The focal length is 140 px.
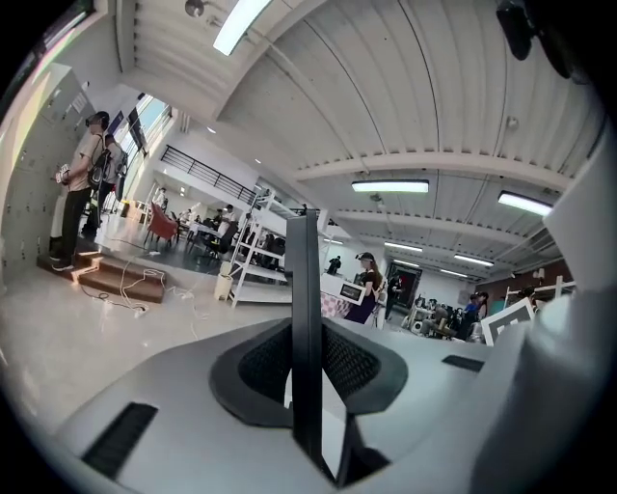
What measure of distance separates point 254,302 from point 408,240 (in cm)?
488.7

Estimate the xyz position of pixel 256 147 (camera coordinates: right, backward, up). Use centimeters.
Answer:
(-87.0, -231.0, 189.6)

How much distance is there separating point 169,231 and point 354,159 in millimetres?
3730

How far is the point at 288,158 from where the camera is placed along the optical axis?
2630 mm

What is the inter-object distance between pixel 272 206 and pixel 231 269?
132.5cm

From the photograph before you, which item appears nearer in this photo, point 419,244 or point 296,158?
point 296,158

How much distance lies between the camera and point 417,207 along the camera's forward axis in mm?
2543

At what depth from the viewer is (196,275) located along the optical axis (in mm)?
2051

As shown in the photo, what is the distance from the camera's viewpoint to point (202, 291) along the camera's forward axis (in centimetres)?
207.9

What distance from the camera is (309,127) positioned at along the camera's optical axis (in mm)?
1719

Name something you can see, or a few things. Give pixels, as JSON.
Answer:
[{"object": "handset", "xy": [304, 317]}]

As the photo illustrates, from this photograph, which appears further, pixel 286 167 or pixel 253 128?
pixel 286 167

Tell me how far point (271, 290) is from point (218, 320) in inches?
57.94

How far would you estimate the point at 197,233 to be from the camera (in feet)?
10.244

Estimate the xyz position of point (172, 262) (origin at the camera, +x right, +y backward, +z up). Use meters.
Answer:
(-2.201, -1.935, -0.234)

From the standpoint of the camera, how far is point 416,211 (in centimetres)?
268.7

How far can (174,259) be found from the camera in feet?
7.040
